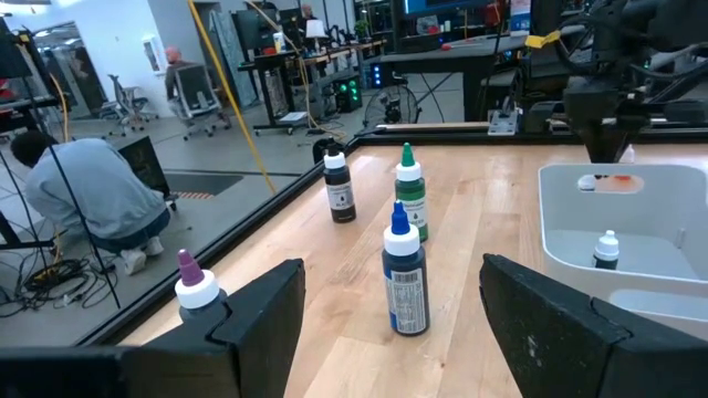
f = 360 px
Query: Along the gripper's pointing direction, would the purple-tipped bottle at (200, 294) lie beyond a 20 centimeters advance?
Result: no
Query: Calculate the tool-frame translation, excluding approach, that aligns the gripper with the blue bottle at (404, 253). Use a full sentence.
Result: To line the gripper up with the blue bottle at (404, 253) in its own frame, it should move 2.5 centimeters right and 7.4 centimeters down.
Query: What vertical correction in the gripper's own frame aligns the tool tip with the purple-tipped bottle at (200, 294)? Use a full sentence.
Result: In the gripper's frame, the vertical correction needed to align with the purple-tipped bottle at (200, 294) is 9.1 centimeters down.
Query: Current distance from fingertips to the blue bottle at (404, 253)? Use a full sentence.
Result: The blue bottle at (404, 253) is located 16.7 centimeters from the end effector's fingertips.
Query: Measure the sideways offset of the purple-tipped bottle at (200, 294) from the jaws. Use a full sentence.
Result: With respect to the gripper tips, the lateral displacement of the purple-tipped bottle at (200, 294) is 12.0 centimeters left.
